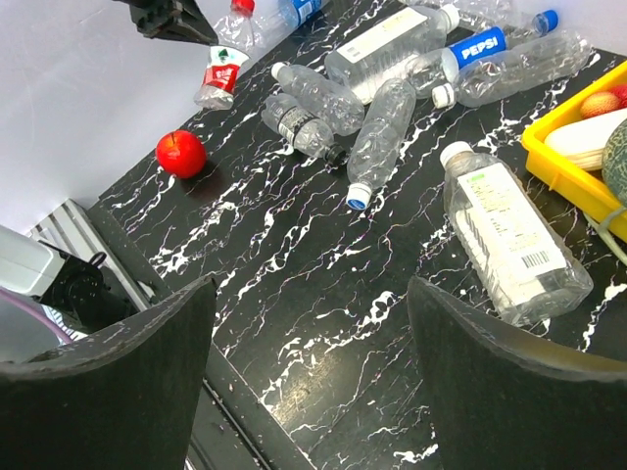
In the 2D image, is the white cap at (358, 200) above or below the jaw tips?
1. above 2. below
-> 1
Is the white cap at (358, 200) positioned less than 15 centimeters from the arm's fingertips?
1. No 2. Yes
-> 1
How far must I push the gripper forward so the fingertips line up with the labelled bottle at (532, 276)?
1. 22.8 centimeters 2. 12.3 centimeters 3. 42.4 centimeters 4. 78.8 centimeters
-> 2
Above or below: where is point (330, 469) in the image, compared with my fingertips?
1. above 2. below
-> 2
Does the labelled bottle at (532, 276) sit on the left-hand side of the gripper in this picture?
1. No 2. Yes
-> 1
